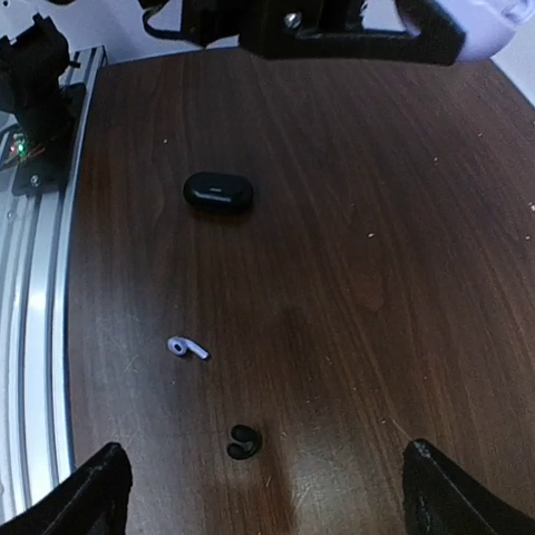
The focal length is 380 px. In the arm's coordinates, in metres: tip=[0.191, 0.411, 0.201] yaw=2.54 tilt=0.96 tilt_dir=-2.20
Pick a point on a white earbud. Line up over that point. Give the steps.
White earbud: pixel (180, 346)
Going straight down, the gripper lands at: (256, 470)
Offset right in the picture ≈ -0.059 m
Offset up in the picture ≈ 0.093 m
Picture right, in the arm's axes = (cos(yaw), sin(yaw)) = (cos(2.54), sin(2.54)) = (-0.824, 0.566)
Picture up, in the arm's axes = (-sin(yaw), cos(yaw)) = (-0.566, -0.824)
Move = offset right × picture right + offset up × picture up = -0.059 × (-0.824, 0.566) + 0.093 × (-0.566, -0.824) = (-0.004, -0.110) m
New position = tip + move = (0.191, 0.411) + (-0.004, -0.110) = (0.187, 0.301) m
Length of the move = √((-0.004)² + (-0.110)²) = 0.110 m
Lined up already (within 0.02 m)? 0.110 ≥ 0.02, so no
